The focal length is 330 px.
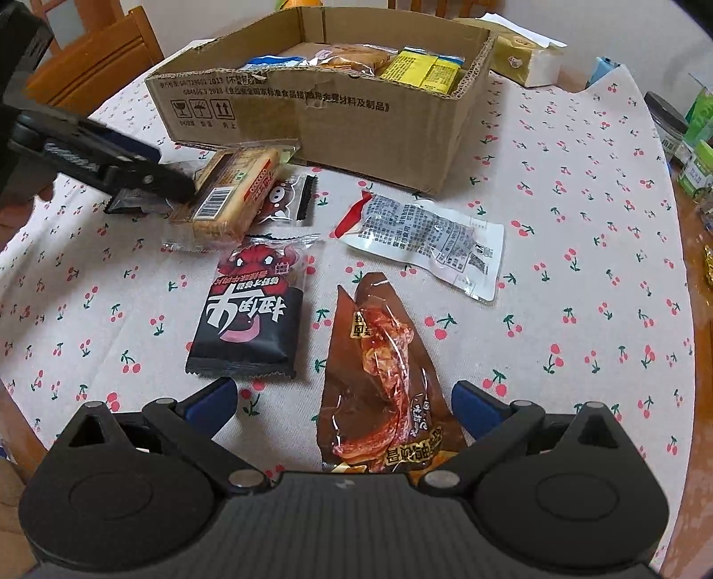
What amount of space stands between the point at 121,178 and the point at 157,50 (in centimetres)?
59.2

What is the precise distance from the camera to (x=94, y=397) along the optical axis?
0.154 metres

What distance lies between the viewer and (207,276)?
189 millimetres

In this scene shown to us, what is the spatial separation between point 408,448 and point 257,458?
2.78 inches

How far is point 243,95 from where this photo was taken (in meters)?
0.184

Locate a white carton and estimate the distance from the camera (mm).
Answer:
[526,58], 266 mm

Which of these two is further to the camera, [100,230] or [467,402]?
[100,230]

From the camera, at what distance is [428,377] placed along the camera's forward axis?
0.132 m

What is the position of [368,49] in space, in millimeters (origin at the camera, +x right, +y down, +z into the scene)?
(24, -268, 270)

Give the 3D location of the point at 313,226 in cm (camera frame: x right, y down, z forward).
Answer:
(-1.9, -4.9, 20.2)

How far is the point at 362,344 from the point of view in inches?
5.52

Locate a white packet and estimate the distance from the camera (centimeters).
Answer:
(432,235), 17.6 centimeters

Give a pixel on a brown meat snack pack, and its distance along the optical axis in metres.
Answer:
[379,379], 0.133 metres

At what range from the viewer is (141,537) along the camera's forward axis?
35 millimetres

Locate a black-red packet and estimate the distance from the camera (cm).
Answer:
(253,307), 15.7 cm

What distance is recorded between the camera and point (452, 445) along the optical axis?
0.130m

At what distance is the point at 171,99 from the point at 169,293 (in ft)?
0.544

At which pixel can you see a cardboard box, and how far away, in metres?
(311, 111), 0.180 metres

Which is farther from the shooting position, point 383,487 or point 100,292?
point 100,292

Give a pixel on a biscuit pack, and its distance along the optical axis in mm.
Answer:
(232, 196), 179 mm

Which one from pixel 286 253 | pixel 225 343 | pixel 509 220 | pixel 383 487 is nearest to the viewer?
pixel 383 487

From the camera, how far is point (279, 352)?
5.77 inches

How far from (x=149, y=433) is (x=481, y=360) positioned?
149mm
